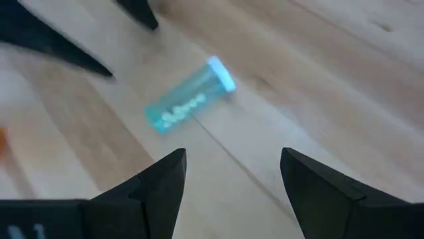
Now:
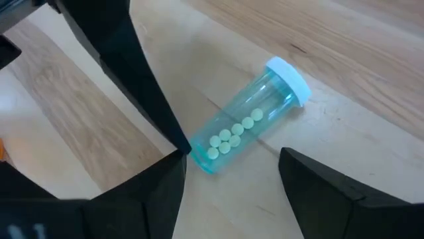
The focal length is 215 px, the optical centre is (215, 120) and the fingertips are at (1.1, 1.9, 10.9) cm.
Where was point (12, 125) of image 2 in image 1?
[14, 113]
